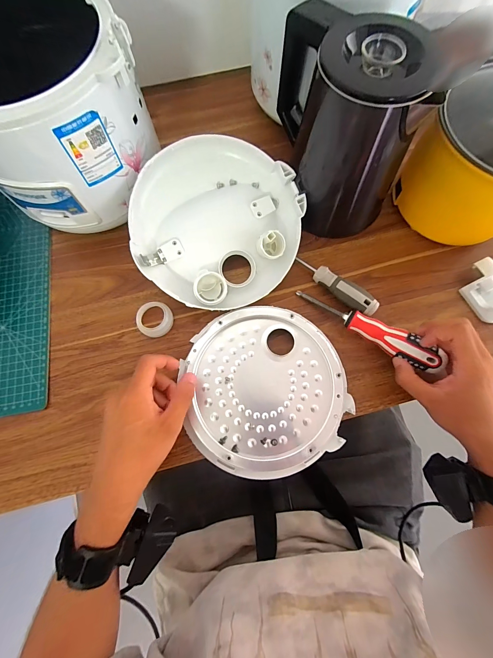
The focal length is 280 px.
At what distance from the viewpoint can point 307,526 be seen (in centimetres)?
38.5

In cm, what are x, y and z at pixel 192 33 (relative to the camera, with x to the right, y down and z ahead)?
(-8.7, -47.2, 44.9)

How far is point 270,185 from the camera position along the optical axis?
0.369 meters

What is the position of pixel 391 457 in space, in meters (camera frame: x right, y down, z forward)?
(0.235, 0.209, 0.455)

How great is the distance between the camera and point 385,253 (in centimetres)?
38.7

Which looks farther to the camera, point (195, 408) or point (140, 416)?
point (195, 408)

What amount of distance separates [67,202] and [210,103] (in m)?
0.327

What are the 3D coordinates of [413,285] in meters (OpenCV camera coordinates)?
(0.225, -0.058, 0.377)

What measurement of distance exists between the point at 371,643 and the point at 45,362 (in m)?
0.446

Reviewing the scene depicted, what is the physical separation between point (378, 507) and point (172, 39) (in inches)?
31.18

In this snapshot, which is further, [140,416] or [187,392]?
[187,392]

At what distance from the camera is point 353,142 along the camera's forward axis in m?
0.307

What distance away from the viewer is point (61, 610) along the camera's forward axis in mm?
246

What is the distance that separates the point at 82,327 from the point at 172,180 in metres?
0.222

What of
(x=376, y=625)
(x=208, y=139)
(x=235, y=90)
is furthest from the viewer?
(x=235, y=90)

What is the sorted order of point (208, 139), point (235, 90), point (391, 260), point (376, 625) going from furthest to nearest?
point (235, 90) > point (391, 260) > point (208, 139) > point (376, 625)

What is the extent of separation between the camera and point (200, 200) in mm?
371

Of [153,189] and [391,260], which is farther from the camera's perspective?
[391,260]

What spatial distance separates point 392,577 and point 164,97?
2.473ft

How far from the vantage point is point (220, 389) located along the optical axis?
1.090ft

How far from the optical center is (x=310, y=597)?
0.282 m

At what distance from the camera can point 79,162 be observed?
0.286m

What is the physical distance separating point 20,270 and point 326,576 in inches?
21.10
